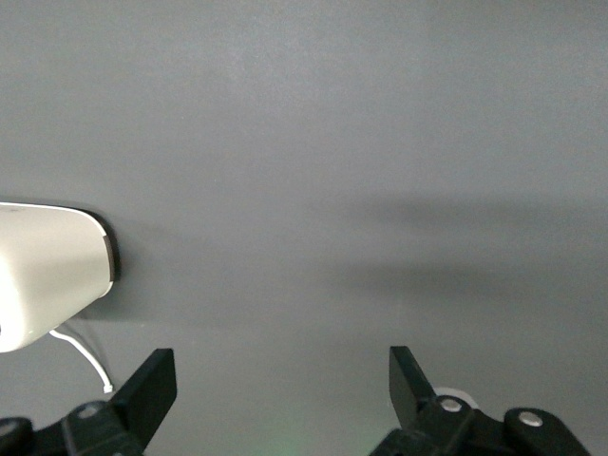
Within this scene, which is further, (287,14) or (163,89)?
(163,89)

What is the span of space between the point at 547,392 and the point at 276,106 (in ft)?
1.74

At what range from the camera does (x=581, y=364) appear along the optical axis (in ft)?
1.60

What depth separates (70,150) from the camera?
1.595 feet

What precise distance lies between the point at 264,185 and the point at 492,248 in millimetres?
296

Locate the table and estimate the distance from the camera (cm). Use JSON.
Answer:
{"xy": [284, 367], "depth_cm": 54.9}

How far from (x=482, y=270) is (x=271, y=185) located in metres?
0.29

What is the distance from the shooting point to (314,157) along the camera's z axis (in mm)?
449

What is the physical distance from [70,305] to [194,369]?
8.32 inches

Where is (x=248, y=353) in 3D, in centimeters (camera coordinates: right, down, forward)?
(-8.8, 18.2, 55.0)

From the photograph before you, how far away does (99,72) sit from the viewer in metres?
0.45

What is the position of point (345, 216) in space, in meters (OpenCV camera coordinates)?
(0.048, -0.020, 0.467)

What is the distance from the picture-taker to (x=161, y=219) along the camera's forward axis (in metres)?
0.50

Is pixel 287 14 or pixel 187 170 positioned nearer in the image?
pixel 287 14

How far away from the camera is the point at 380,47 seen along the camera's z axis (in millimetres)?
404

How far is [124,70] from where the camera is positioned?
446mm

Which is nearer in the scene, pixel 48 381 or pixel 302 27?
pixel 302 27

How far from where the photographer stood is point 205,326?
54.5 cm
